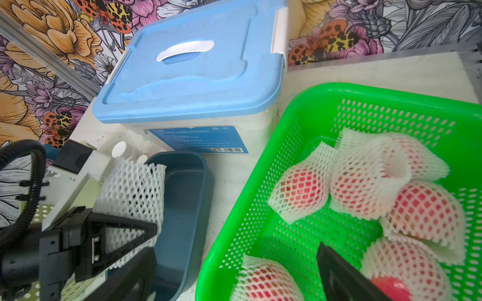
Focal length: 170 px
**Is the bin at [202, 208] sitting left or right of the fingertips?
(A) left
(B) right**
(A) left

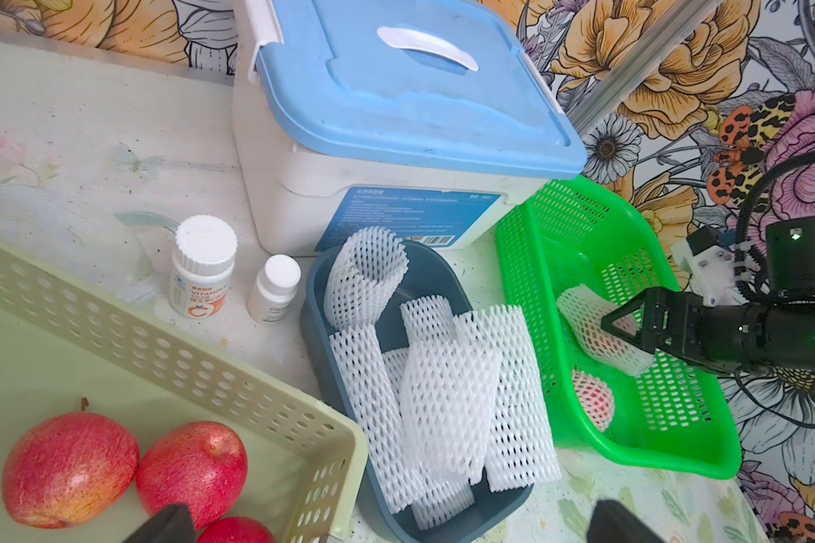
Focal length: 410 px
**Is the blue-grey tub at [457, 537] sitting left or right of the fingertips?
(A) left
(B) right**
(B) right

